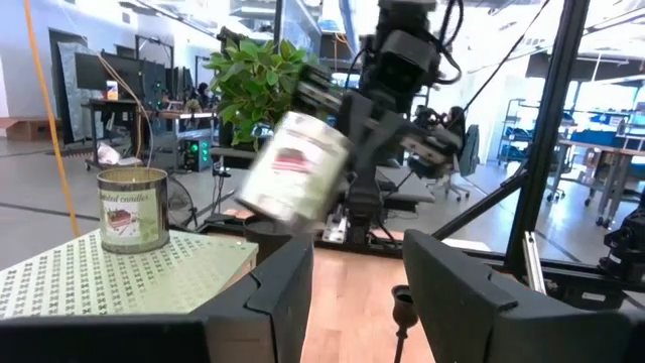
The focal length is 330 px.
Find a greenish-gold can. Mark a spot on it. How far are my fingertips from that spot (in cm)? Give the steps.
Where the fingertips would meet: pixel (355, 242), depth ≈ 11.0 cm
Greenish-gold can: pixel (133, 187), depth ≈ 37.3 cm
Forward = object depth − fingertip depth = 37.3 − 11.0 = 26.3 cm
Right of the fingertips ≈ -23.1 cm
Down from the fingertips ≈ -1.7 cm
Total distance = √(forward² + right² + down²) = √(26.3² + (-23.1)² + (-1.7)²) = 35.0 cm
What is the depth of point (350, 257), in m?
0.76
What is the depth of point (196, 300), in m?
0.32
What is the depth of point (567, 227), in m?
3.54
